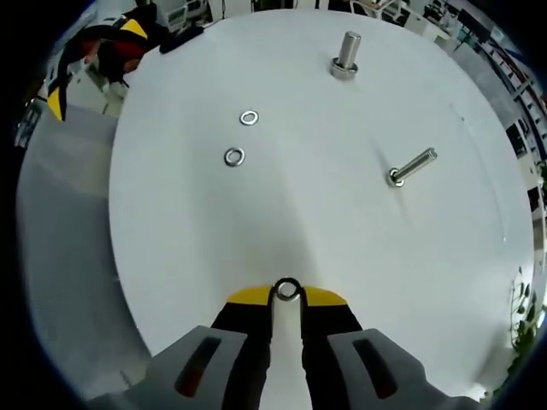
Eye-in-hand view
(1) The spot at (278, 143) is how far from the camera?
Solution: Approximately 15.7 cm.
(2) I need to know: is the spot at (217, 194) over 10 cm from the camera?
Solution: Yes.
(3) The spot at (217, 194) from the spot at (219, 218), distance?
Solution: Approximately 2.1 cm.
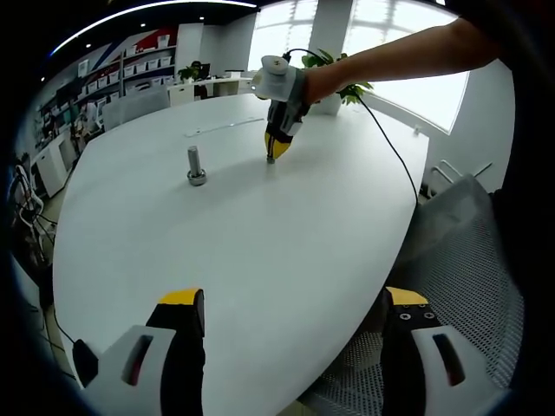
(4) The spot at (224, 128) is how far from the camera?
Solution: Approximately 50.4 cm.
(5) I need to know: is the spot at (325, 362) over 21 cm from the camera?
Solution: No.
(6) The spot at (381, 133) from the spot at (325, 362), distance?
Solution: Approximately 99.5 cm.
